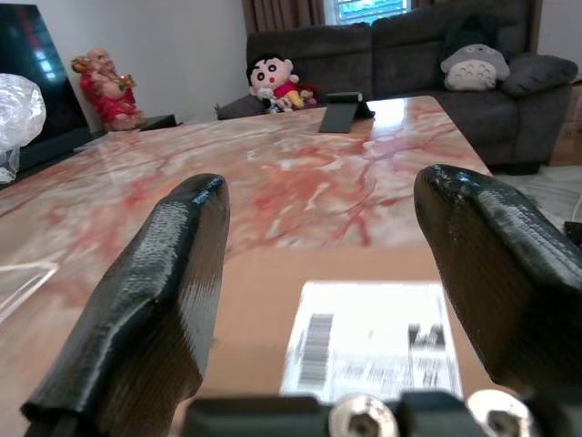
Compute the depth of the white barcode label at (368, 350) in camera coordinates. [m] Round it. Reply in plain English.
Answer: The camera sees the white barcode label at (368, 350) at a depth of 0.22m.
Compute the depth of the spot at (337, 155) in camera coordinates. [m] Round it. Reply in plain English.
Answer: The camera sees the spot at (337, 155) at a depth of 0.59m.
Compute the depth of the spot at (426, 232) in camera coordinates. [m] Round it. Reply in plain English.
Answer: The camera sees the spot at (426, 232) at a depth of 0.10m.
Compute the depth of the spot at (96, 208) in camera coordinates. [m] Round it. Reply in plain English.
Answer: The camera sees the spot at (96, 208) at a depth of 0.55m.
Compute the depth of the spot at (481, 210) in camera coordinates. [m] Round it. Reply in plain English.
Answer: The camera sees the spot at (481, 210) at a depth of 0.07m.
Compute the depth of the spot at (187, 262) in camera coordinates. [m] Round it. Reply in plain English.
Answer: The camera sees the spot at (187, 262) at a depth of 0.06m.
